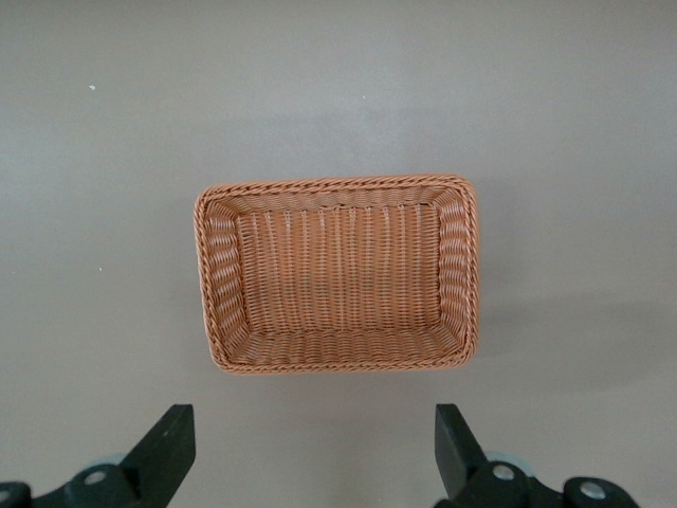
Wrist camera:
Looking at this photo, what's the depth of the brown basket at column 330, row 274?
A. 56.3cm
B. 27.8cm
A
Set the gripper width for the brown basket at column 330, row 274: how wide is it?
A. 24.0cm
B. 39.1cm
A
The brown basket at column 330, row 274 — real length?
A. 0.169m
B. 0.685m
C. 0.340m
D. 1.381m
C
